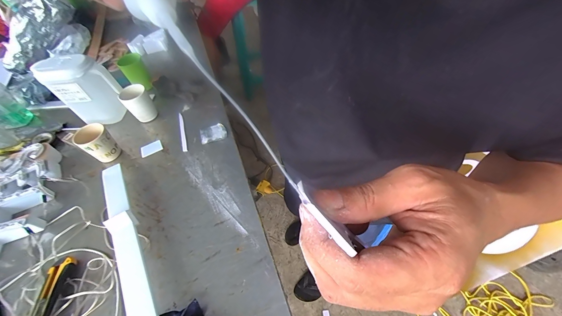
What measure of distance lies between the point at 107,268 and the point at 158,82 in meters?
0.582

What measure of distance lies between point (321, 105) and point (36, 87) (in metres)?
1.128

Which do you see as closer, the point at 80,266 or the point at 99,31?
the point at 80,266

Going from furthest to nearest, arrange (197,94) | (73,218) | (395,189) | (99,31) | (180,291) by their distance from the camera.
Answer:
1. (99,31)
2. (197,94)
3. (73,218)
4. (180,291)
5. (395,189)

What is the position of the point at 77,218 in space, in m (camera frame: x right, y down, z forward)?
(-0.499, 0.148, 0.606)

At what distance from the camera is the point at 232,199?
0.558 metres

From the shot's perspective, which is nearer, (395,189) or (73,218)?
(395,189)

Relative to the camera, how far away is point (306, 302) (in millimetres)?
1099

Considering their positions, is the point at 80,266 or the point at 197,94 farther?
the point at 197,94

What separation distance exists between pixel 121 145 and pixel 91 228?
0.792 ft

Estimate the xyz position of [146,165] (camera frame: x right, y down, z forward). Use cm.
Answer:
(-35.2, 2.1, 64.7)

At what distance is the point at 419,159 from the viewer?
0.857 feet

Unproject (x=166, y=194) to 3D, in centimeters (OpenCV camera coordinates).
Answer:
(-27.1, 8.8, 58.5)

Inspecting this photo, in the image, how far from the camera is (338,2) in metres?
0.211

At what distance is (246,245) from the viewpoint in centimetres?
49.1

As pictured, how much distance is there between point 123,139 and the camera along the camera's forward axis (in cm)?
71.8

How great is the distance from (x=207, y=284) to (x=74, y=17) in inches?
50.45

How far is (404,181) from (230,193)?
1.555 feet

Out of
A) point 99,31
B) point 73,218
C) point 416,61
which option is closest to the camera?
point 416,61

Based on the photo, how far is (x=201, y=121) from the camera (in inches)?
28.52

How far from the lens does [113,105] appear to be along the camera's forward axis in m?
0.756

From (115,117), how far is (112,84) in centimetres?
12.5

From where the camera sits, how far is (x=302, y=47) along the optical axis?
0.861ft
